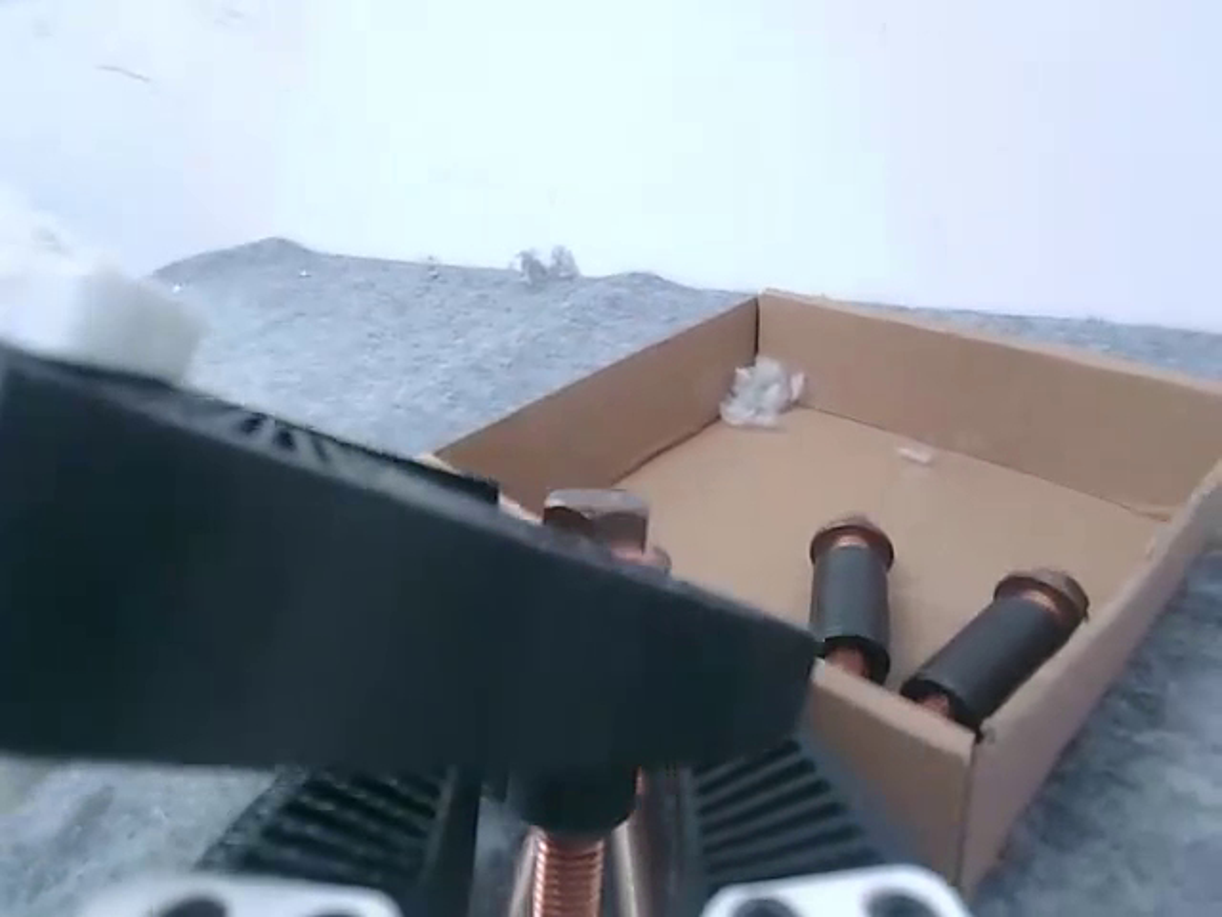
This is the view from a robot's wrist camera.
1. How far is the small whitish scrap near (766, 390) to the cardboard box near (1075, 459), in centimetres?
Somewhere around 10.2 centimetres.
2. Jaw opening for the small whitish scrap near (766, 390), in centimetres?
2.2 centimetres wide.
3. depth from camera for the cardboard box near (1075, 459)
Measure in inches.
Approximately 9.9 inches.
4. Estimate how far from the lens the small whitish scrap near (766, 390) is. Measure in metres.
The small whitish scrap near (766, 390) sits about 0.309 metres away.
